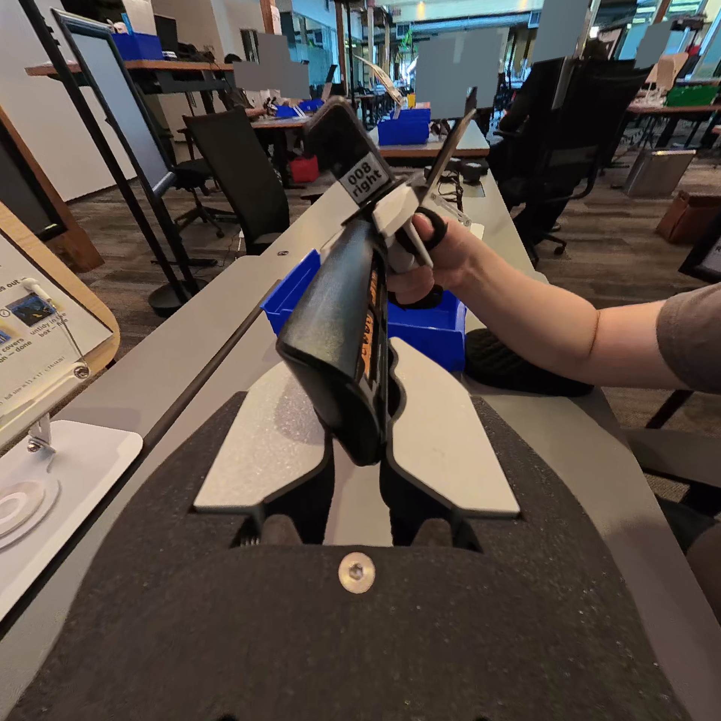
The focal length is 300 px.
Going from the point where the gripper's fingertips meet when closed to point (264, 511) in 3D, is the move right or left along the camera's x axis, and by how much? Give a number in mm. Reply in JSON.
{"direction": "left", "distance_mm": 19}

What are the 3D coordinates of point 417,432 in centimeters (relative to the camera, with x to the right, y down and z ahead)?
(1.5, 1.9, 8.1)

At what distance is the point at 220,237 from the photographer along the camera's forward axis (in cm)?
283.8

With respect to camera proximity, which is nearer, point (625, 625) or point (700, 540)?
point (625, 625)

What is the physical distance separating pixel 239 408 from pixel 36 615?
36.8cm

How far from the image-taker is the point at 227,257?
8.256ft

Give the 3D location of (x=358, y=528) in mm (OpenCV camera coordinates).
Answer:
(-2, 171, 307)

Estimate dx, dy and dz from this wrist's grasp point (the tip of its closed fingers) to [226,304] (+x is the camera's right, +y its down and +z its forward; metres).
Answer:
(-0.282, -0.110, 0.493)

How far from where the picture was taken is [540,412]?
40.6 cm

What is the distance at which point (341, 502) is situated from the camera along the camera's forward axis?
327 millimetres

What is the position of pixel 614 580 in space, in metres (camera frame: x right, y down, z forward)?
(0.044, 0.038, 0.053)

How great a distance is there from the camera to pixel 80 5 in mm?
4574

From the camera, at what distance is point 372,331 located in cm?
9.7

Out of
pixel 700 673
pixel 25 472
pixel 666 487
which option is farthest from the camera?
pixel 666 487

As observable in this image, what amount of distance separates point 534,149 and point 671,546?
2069 millimetres

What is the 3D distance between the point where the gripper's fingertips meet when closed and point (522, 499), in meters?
0.095

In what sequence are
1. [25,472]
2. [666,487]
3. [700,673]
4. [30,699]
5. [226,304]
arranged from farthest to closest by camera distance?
[666,487] → [226,304] → [25,472] → [700,673] → [30,699]

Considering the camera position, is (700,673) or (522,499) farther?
(700,673)

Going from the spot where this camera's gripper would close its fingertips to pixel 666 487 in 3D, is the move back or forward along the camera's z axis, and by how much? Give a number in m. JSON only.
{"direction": "forward", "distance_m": 0.886}

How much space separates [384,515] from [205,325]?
0.479 m

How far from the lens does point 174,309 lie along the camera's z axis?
188.3 cm

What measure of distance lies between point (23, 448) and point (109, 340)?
8.32 inches

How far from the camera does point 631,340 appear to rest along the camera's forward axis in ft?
1.085

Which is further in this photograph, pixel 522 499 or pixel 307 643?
pixel 522 499

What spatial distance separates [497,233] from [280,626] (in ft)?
3.558

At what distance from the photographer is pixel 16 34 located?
321.3 centimetres

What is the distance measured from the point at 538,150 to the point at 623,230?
159.4 cm
